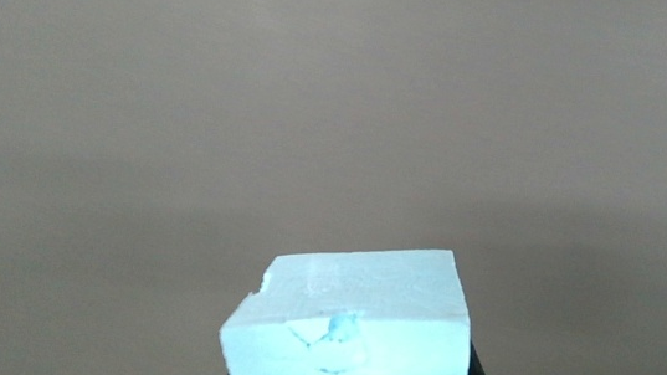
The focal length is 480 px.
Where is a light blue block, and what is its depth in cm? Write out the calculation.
Position in the image: (348, 349)
Edges: (230, 373), (467, 366)
Span in the image = √((467 - 230)² + (373 - 366)²) = 237 px
True span ≈ 5.9 cm
Distance = focal length × true span / span in the image = 480 × 5.9 / 237 = 11.9 cm
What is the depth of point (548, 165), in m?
0.400
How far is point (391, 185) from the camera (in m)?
0.412
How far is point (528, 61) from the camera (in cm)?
38.3
